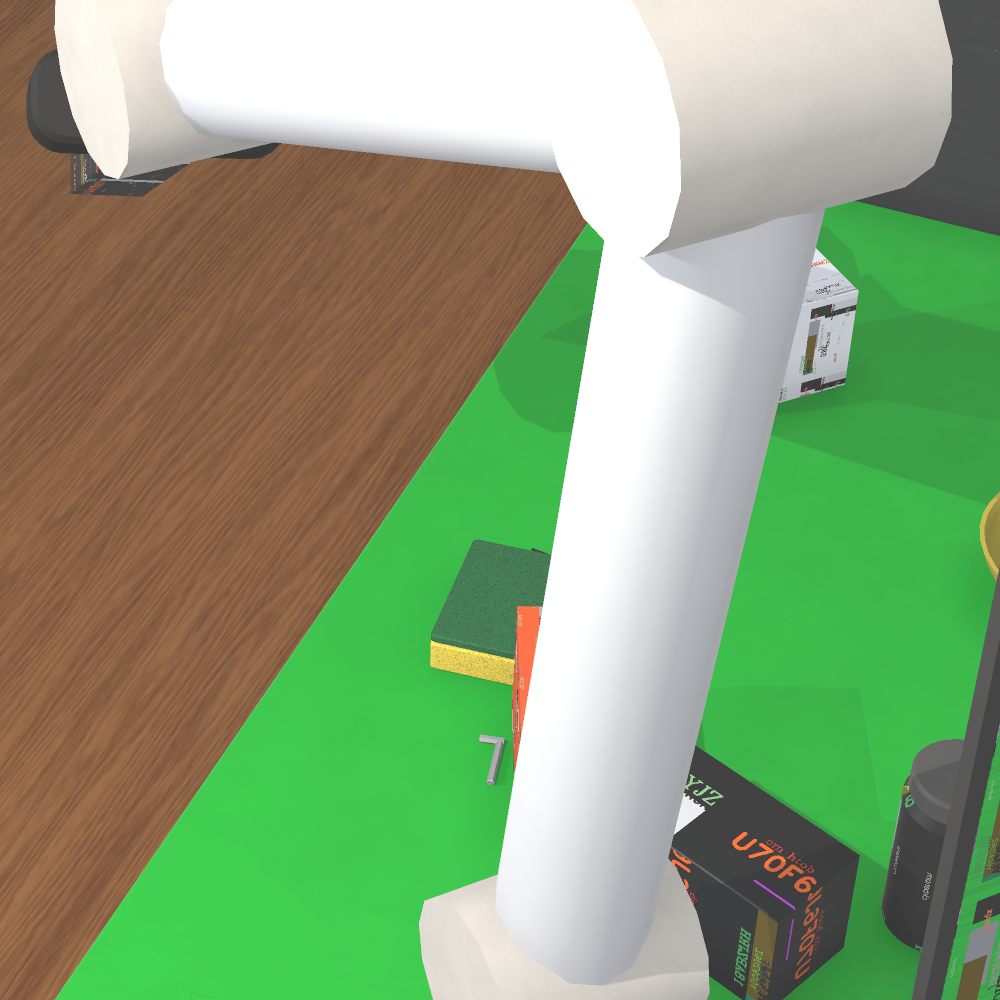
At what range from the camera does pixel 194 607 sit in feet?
9.746

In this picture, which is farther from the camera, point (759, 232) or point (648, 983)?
point (648, 983)

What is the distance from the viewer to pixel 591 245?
2.033m

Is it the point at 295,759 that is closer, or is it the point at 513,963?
the point at 513,963

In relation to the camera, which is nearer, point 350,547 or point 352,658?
point 352,658

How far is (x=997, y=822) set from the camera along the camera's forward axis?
3.615ft

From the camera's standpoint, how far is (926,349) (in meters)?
1.948

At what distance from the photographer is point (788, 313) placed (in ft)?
3.289

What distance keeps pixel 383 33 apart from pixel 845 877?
1.893ft

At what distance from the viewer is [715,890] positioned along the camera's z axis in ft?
4.759

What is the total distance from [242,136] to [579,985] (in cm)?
42.7

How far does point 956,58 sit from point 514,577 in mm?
570

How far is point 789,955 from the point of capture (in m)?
1.457

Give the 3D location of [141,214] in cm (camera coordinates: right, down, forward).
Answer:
(-46.4, -36.9, 355.4)

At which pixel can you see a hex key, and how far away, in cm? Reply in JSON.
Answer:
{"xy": [495, 757], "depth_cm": 160.9}

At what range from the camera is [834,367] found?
1.895m

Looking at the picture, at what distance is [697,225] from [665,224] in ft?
0.038

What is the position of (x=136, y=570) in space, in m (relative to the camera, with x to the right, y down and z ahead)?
(-0.399, 0.077, 3.014)
